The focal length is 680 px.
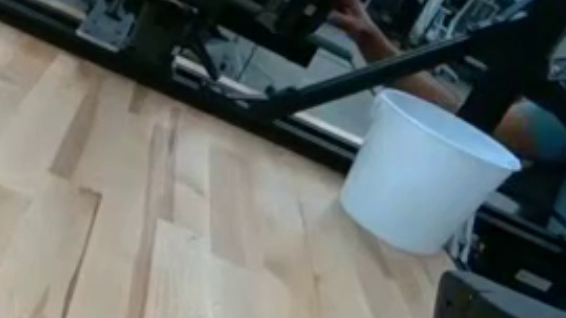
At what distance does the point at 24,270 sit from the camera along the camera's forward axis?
0.355 metres

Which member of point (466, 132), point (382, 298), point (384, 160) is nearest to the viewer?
point (382, 298)

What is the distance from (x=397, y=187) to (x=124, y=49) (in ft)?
1.039

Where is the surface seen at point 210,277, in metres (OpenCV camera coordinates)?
(-0.050, 0.080, 0.456)

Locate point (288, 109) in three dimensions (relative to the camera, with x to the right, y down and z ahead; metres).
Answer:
(0.003, -0.055, 0.778)

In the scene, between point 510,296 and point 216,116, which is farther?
point 216,116

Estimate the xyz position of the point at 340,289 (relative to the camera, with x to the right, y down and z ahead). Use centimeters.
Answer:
(4.2, 10.1, 53.7)

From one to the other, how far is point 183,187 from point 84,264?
0.575 feet

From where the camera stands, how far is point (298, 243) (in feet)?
1.882

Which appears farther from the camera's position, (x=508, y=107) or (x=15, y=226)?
(x=508, y=107)

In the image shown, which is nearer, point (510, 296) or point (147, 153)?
point (510, 296)

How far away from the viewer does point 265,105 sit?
2.534 feet

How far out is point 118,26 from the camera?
0.794 meters

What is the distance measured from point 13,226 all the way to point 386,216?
15.06 inches

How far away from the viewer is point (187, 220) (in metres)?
0.510

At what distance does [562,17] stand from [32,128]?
21.53 inches

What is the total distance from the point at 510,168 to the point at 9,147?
446 millimetres

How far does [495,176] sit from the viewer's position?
2.167 ft

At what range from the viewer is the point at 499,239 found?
0.857 meters

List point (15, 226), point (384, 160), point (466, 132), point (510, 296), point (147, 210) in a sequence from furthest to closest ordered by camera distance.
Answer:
point (466, 132)
point (384, 160)
point (147, 210)
point (15, 226)
point (510, 296)

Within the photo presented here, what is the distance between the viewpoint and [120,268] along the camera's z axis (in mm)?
407

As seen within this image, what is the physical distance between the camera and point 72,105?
1.931ft

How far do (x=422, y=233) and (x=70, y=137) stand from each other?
1.128 ft
